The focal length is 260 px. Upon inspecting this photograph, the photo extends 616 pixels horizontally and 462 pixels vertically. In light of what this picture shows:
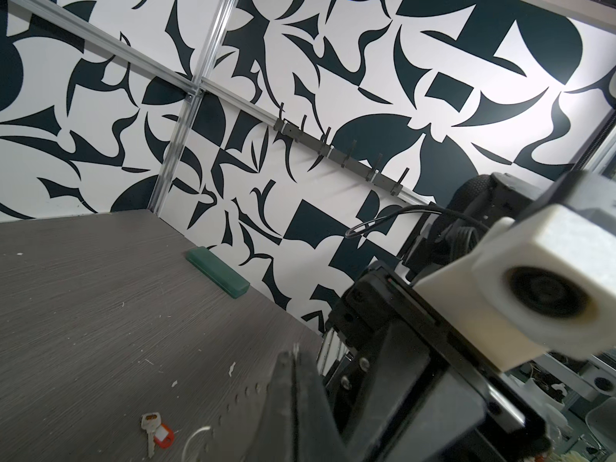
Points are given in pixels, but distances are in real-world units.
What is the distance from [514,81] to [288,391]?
0.845 m

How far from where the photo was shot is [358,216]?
0.757m

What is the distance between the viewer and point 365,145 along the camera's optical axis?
73.0cm

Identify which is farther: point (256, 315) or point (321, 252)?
point (321, 252)

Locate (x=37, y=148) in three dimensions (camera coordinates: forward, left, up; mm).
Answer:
(522, 593, 169)

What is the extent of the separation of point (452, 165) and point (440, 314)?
2.176 feet

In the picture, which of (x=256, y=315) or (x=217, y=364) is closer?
(x=217, y=364)

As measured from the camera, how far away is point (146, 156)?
78.6cm

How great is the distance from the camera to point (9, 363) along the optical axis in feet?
1.080

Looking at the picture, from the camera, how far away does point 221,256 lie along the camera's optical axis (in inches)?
35.00

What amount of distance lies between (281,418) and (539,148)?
0.840 m

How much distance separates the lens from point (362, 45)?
0.701 m

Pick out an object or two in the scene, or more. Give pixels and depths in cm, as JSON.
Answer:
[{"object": "red key", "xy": [163, 434], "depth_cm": 36.0}]

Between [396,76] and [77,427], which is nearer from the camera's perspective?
[77,427]

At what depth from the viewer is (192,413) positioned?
40.4cm

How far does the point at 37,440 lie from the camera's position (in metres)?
0.290

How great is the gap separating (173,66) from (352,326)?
0.857 metres

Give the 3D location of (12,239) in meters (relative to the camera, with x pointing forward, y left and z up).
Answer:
(0.482, 0.592, -0.017)
